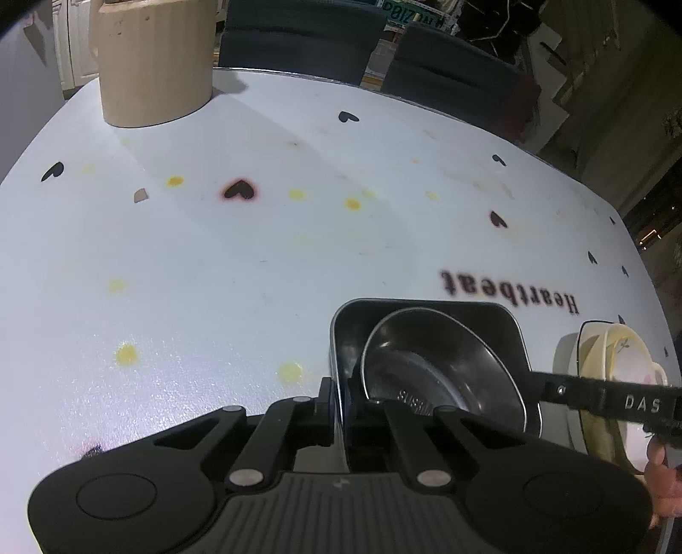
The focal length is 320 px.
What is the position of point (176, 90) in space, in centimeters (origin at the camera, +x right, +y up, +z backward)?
(-17.3, 23.5, -24.2)

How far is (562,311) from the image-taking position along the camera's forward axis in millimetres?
305

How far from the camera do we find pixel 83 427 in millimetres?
140

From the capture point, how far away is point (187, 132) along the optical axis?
0.267 metres

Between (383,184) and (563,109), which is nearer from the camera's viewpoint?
(383,184)

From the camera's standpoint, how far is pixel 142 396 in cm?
16.1

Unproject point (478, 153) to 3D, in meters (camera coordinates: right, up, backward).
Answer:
(0.210, 0.243, -0.410)

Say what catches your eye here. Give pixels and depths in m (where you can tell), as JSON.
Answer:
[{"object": "white table", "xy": [255, 255], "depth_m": 0.225}, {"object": "tilted round steel bowl", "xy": [431, 362], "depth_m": 0.182}, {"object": "word Heartbeat", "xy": [511, 293], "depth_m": 0.287}, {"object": "square steel dish", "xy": [431, 307], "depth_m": 0.170}, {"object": "tan ribbed container", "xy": [154, 64]}]

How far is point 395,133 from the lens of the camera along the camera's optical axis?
14.19 inches

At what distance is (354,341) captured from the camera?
15.8 centimetres

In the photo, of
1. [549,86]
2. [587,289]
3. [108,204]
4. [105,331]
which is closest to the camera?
[105,331]

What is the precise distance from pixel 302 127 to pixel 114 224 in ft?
0.740

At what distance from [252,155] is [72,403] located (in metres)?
0.260

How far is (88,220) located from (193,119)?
0.548 feet

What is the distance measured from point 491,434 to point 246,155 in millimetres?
298

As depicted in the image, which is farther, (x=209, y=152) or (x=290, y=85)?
(x=290, y=85)

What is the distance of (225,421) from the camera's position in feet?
0.272

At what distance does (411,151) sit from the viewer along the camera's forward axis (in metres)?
0.349
